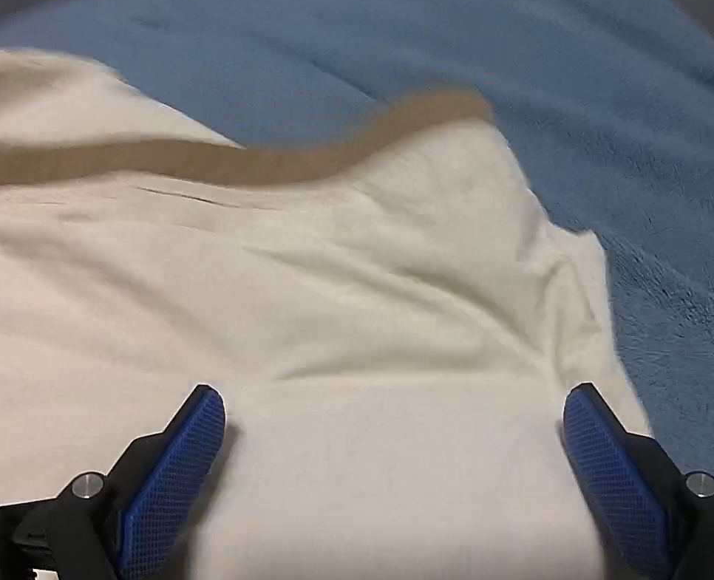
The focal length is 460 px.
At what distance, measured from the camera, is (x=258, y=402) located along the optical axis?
12.5cm

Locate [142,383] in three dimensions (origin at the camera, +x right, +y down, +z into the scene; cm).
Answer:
(-6.8, 3.0, 13.1)

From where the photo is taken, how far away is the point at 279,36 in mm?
343

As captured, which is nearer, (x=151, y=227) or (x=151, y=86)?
(x=151, y=227)

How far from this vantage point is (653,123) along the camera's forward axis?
0.690 ft

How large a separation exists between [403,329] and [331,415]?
33 mm

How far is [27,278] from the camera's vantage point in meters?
0.149

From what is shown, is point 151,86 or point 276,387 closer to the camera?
point 276,387

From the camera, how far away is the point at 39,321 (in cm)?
14.1

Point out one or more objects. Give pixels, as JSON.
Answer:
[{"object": "tan band", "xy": [141, 166]}]

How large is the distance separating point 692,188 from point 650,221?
40 millimetres

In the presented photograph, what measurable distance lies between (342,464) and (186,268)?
81mm

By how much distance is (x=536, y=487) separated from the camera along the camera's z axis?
100 mm

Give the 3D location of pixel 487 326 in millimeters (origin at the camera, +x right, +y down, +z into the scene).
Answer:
(39, 11, 132)

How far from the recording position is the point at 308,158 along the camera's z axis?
169mm

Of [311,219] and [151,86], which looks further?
[151,86]

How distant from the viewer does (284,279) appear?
0.142 m

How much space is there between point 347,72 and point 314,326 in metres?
0.229
